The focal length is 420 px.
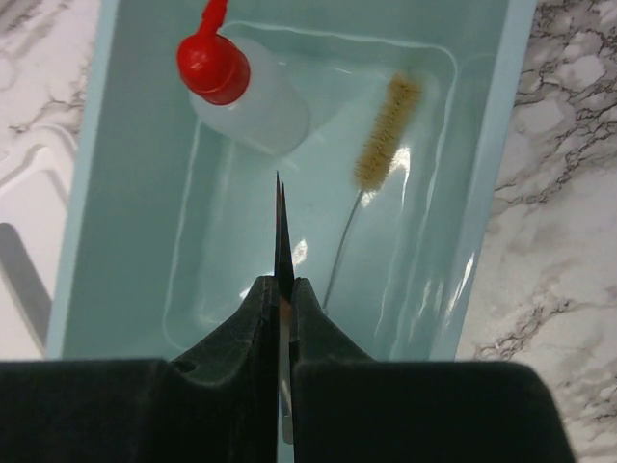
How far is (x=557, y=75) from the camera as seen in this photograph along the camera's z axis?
1.027 ft

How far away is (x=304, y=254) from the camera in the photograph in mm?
347

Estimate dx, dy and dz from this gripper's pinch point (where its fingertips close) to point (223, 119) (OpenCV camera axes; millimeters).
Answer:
(-44, -87, 101)

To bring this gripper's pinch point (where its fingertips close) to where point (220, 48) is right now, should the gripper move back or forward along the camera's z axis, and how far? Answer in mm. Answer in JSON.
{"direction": "forward", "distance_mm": 58}

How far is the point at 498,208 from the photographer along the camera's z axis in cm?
32.3

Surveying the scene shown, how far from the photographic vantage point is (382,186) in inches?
13.04

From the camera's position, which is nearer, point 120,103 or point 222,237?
point 120,103

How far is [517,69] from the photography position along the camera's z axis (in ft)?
0.603

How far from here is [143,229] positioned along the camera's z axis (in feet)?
0.915

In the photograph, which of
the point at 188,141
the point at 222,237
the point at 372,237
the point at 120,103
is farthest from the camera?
the point at 222,237

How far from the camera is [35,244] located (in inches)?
15.02

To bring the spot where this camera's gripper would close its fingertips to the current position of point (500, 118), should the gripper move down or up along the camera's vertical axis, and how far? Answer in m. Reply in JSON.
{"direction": "up", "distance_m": 0.070}

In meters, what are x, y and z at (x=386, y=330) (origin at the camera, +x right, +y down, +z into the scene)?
(0.062, 0.079, 0.337)

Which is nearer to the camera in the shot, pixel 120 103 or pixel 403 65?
pixel 120 103

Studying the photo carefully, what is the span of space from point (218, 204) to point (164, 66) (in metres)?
0.128

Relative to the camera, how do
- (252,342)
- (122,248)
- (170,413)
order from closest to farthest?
(170,413), (252,342), (122,248)

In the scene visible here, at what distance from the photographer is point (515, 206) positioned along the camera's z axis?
321 mm

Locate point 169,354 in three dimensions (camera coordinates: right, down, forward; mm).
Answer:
(-107, 94, 318)

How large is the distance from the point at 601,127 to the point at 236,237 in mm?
292

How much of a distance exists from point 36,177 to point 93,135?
210 mm

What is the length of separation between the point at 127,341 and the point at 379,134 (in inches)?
9.44

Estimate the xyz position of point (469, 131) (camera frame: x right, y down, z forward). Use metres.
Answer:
(0.080, -0.050, 0.209)

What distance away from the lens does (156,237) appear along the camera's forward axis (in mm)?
296

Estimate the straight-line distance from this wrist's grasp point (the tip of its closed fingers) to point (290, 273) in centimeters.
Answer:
0.5

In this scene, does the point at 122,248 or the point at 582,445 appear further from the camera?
the point at 582,445

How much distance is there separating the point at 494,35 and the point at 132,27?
0.614ft

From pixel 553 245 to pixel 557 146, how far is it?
0.074 m
